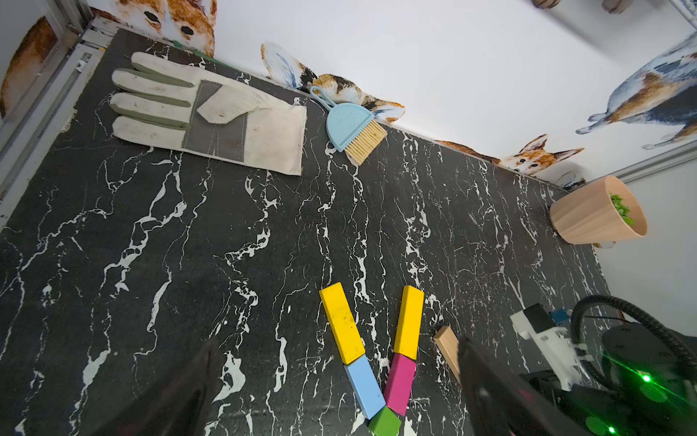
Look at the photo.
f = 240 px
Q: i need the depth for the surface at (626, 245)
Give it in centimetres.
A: Approx. 63.3 cm.
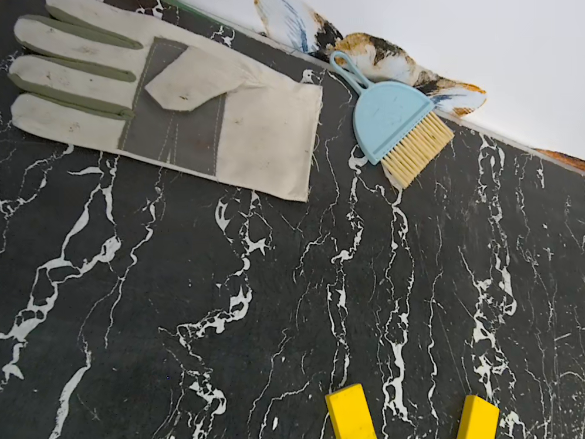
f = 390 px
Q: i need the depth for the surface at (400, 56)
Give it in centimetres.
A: Approx. 44.9 cm.
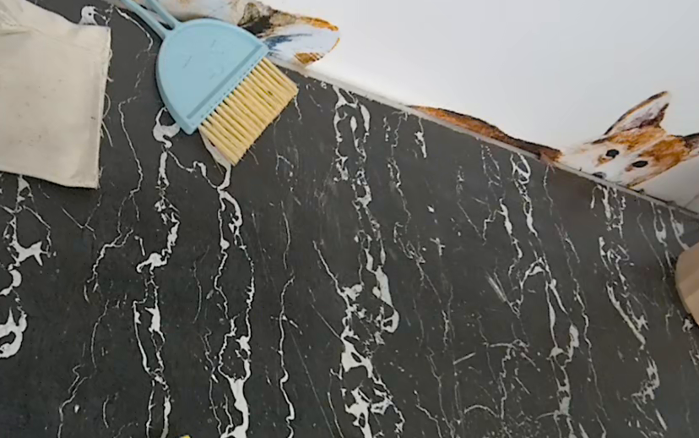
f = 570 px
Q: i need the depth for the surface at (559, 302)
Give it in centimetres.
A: Approx. 59.3 cm.
